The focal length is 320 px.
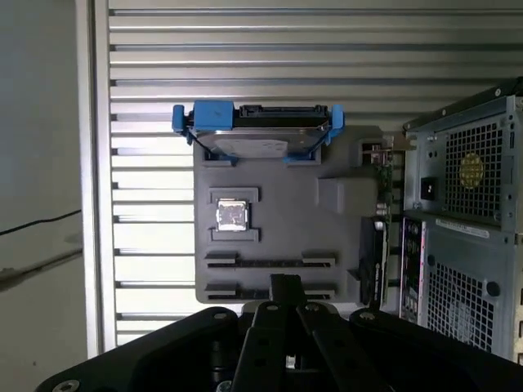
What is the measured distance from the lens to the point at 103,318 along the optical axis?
0.388m

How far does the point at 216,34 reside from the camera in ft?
1.200

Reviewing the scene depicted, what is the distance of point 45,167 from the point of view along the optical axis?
1.182 meters

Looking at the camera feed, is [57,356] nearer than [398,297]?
No

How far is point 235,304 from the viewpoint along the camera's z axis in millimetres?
377

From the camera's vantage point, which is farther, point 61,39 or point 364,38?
point 61,39

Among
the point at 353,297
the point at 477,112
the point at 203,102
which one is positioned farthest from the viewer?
the point at 353,297

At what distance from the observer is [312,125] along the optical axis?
0.219 meters

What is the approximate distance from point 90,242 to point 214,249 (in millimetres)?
147

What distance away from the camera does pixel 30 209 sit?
118.8 cm

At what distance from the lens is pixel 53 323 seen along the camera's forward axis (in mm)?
1200

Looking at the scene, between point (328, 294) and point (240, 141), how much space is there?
7.99 inches

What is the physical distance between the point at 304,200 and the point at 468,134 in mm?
169

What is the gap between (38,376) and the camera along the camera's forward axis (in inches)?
47.99

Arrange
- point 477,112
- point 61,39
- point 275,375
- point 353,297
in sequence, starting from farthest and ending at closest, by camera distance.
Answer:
point 61,39, point 353,297, point 477,112, point 275,375

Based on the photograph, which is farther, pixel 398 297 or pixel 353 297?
pixel 398 297

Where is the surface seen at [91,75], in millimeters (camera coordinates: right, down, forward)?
(-197, -144, 367)

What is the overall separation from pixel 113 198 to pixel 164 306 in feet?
0.465

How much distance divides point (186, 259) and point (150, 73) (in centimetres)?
21.8

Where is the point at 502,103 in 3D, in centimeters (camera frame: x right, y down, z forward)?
(16.9, -6.8, 22.5)

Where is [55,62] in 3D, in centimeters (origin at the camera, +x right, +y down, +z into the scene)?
(-75.2, -49.9, 116.5)

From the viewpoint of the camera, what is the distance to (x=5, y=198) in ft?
3.892

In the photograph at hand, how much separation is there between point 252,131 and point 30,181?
4.212ft
